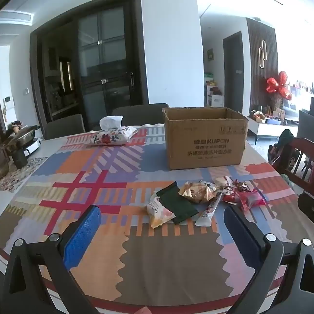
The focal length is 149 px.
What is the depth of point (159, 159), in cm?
49.3
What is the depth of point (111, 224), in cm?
28.0
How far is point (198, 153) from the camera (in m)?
0.404
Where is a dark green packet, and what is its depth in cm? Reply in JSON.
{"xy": [176, 203], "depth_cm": 30.1}
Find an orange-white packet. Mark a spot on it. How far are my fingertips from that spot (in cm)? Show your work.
Where the fingertips would meet: at (162, 202), depth ≈ 13.1 cm
Orange-white packet: at (158, 212), depth ≈ 27.7 cm
Ahead = object depth - fingertip depth = 27.7 - 13.1 = 14.6 cm
Right of the fingertips ≈ -0.7 cm
Down from the fingertips ≈ 6.0 cm
Straight-line distance = √(ahead² + right² + down²) = √(14.6² + (-0.7)² + 6.0²) = 15.8 cm
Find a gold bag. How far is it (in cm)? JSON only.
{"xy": [198, 193], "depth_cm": 30.0}
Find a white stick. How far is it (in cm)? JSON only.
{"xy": [209, 212], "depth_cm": 27.0}
